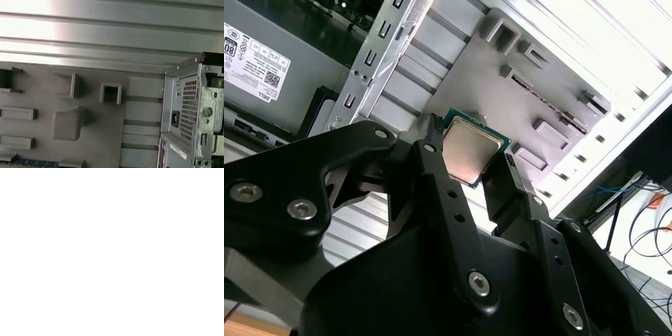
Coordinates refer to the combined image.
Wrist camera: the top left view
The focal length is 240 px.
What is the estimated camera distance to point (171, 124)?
36.4cm

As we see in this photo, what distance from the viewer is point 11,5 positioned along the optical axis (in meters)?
0.408

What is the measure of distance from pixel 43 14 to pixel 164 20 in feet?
0.650

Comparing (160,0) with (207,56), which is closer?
(207,56)

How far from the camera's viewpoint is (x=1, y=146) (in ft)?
1.239

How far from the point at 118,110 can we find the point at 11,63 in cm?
19.1

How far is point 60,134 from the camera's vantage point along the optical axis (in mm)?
251

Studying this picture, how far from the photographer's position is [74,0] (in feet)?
1.337

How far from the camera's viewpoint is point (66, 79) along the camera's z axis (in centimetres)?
39.4

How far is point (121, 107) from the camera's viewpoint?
39.2 cm

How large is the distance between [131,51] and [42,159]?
232 mm

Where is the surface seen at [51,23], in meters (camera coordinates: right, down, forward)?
(-0.099, -0.097, 0.406)

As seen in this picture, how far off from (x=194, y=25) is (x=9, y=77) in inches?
12.39

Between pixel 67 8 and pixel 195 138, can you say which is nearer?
pixel 195 138

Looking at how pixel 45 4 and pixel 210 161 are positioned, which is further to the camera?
pixel 45 4

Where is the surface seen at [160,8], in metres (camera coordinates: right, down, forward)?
(0.080, -0.124, 0.407)

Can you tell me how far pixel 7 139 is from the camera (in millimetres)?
381
